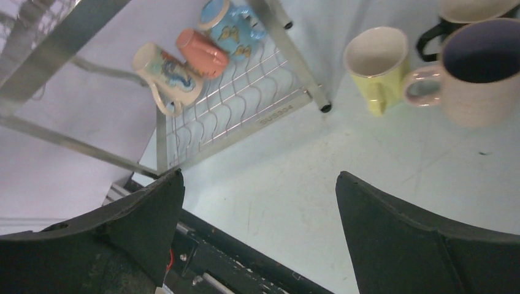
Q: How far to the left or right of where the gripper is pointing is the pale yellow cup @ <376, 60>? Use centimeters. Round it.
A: 17 cm right.
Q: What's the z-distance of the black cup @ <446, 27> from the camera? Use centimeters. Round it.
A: About 33 cm.
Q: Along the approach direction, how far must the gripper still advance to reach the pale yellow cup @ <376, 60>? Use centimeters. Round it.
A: About 27 cm.
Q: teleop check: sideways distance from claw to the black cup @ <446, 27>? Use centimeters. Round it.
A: 23 cm right.
